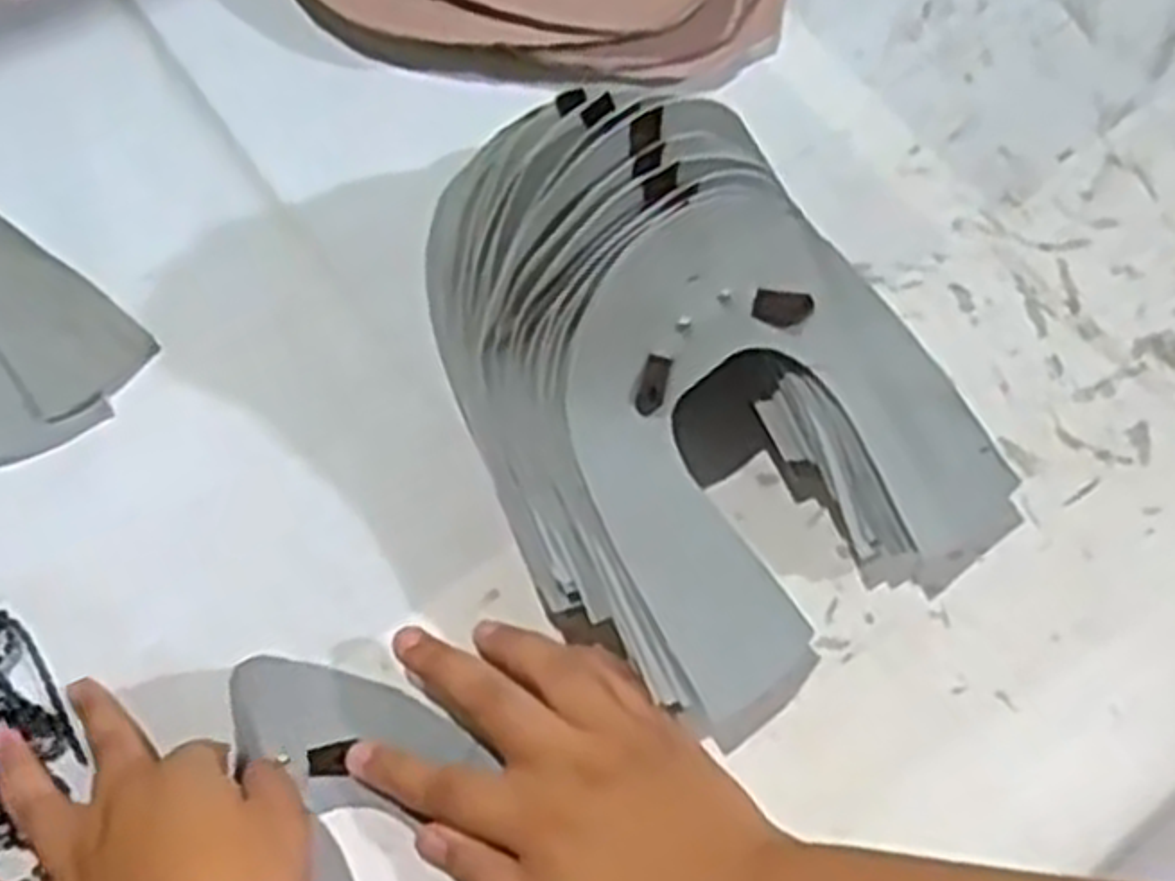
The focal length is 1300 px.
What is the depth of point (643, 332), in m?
0.397
